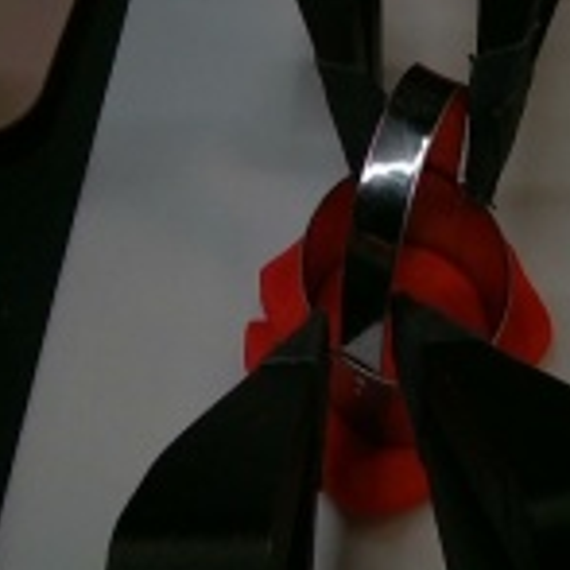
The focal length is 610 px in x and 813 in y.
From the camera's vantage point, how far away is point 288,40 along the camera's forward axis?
9.25 inches

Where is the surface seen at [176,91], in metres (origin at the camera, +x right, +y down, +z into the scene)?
(-0.040, -0.054, 0.228)

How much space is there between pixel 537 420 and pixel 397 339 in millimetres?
54

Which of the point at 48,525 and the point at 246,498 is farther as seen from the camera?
the point at 48,525

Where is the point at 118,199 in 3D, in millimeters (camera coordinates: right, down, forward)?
(-55, -22, 210)

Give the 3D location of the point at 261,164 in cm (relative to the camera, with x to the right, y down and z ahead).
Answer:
(-0.8, -3.1, 21.0)

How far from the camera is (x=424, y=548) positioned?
0.15 metres

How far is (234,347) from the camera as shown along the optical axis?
0.596ft

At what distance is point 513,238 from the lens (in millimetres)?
186

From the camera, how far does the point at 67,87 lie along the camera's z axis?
0.781ft

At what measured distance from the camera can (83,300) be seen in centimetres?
19.4

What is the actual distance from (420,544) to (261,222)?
0.09m

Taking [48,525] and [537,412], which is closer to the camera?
[537,412]

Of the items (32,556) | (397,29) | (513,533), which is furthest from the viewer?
(397,29)

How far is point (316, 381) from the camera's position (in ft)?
0.38

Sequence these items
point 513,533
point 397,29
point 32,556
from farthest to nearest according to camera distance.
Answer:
point 397,29
point 32,556
point 513,533

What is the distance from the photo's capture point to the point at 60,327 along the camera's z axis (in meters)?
0.19

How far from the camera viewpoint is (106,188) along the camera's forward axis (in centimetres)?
21.2

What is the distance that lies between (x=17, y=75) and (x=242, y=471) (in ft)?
0.65

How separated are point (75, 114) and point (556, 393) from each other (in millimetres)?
192

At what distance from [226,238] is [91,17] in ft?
0.36

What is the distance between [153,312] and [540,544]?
0.457ft

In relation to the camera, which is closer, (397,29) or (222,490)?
(222,490)
